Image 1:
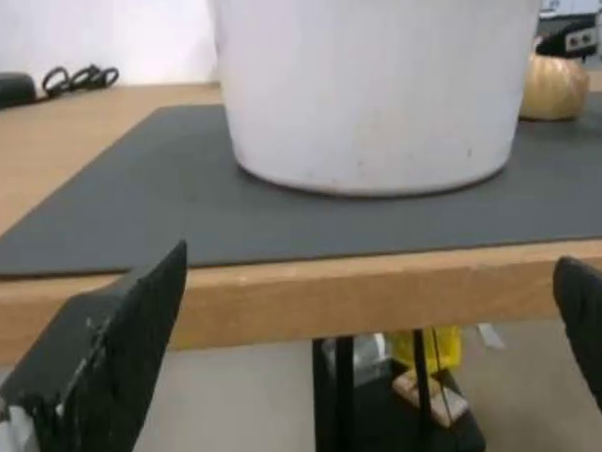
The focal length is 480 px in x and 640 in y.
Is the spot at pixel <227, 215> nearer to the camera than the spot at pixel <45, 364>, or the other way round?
spot at pixel <45, 364>
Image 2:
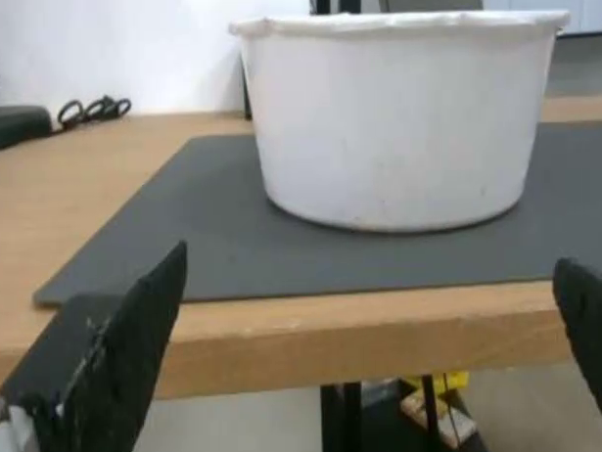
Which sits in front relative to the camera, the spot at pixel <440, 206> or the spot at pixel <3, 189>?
spot at pixel <440, 206>
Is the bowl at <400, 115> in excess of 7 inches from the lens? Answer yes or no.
yes
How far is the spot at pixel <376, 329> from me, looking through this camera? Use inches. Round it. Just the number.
9
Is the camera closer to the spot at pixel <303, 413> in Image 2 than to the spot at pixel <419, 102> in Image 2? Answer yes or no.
no
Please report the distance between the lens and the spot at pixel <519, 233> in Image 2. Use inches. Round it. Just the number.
12
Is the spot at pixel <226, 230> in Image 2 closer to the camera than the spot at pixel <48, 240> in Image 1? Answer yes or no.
no
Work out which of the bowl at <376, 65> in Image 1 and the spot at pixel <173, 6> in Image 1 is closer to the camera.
bowl at <376, 65> in Image 1
